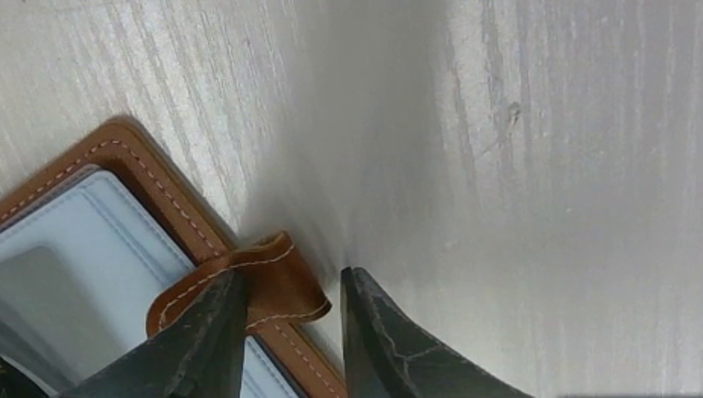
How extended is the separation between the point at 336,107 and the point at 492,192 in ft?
0.13

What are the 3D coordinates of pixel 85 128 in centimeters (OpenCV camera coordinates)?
(-5.8, -1.5, 13.8)

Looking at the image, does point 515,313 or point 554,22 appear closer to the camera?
point 554,22

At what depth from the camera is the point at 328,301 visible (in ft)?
0.51

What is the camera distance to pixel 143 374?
0.274 feet

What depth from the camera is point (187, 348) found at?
0.305 feet

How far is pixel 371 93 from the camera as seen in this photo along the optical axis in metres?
0.13

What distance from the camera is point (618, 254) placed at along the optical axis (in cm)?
15.0

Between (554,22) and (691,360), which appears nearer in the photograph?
(554,22)

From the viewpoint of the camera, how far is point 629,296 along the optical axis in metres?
0.15

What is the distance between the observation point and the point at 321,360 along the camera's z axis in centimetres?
16.3

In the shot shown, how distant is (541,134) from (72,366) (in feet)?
0.40

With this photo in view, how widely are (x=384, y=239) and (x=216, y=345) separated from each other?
0.197 ft

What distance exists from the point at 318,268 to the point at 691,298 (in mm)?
85

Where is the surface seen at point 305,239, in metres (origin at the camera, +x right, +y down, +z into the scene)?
(-0.011, 0.009, 0.150)

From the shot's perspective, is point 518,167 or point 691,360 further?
point 691,360

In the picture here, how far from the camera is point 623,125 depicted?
0.448 feet

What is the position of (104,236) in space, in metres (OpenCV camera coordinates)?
(-0.055, 0.008, 0.140)

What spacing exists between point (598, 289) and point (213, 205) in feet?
0.29

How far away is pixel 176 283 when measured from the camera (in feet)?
0.48
